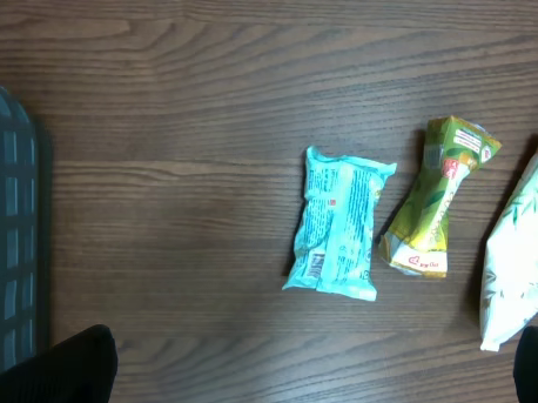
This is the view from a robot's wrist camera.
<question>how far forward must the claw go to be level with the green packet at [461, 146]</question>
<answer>Roughly 21.8 centimetres ahead of the tips.</answer>
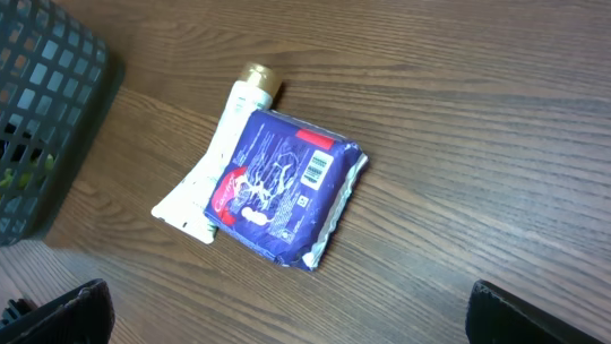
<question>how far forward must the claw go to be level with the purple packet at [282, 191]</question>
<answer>Roughly 22.7 centimetres ahead of the tips.</answer>
